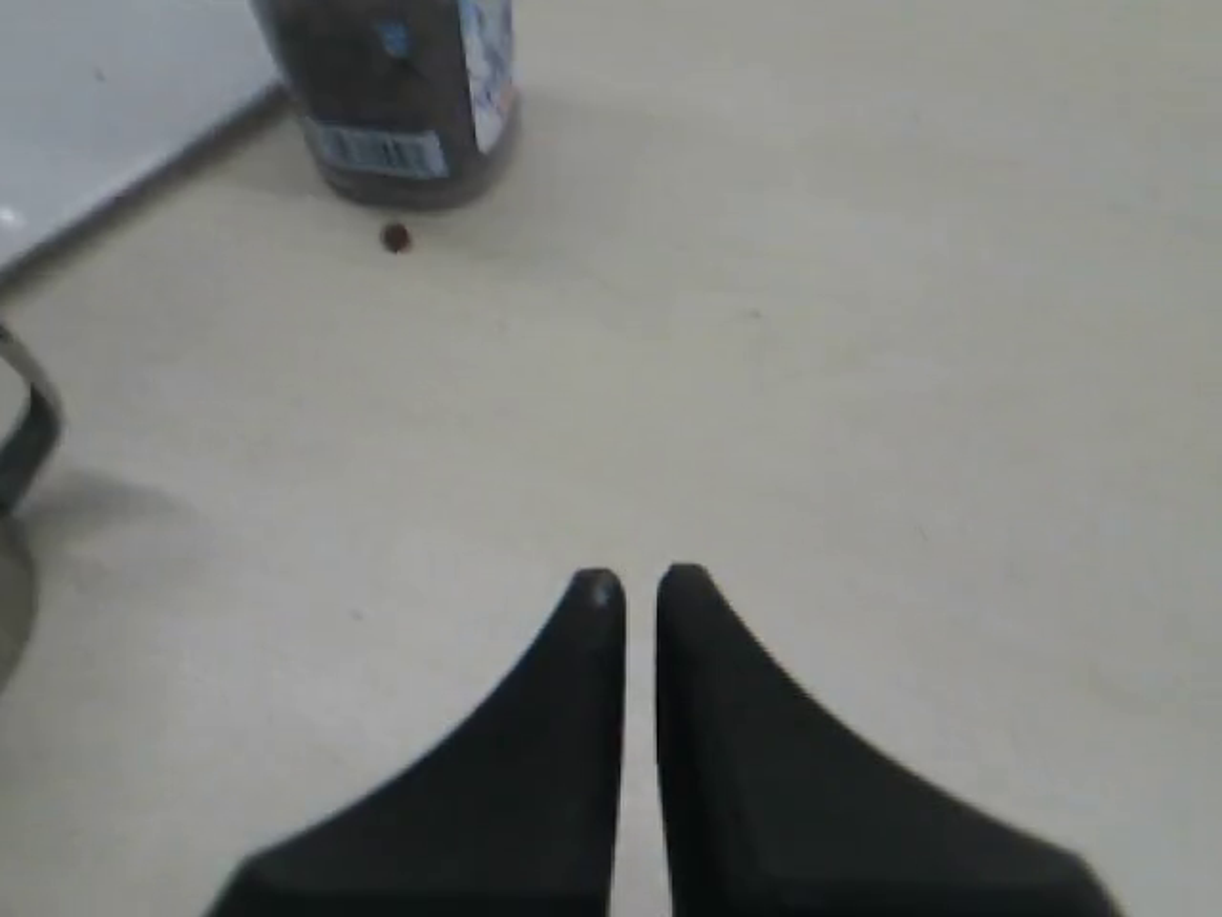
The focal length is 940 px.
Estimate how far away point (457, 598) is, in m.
0.231
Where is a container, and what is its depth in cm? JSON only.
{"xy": [401, 85], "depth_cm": 24.6}
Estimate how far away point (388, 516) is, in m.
0.243
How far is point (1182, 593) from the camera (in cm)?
23.2
